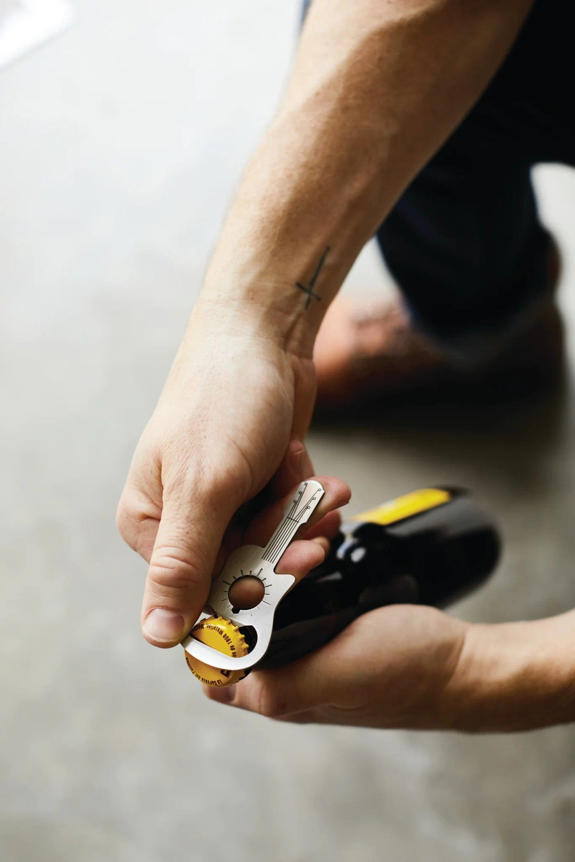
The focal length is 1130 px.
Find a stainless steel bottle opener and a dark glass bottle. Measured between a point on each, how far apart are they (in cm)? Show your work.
Stainless steel bottle opener: at (264, 574), depth ≈ 52.4 cm
Dark glass bottle: at (388, 568), depth ≈ 62.0 cm
Difference in the image plane ≈ 6.6 cm
Depth difference = 62.0 - 52.4 = 9.6 cm
Distance = sqrt(difference in the image plane^2 + depth difference^2) = sqrt(6.6^2 + 9.6^2) = 11.6 cm
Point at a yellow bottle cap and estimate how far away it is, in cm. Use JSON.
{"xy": [221, 644], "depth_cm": 49.8}
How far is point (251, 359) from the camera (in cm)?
56.8
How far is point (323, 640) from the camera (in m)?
0.573
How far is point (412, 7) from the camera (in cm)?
60.1
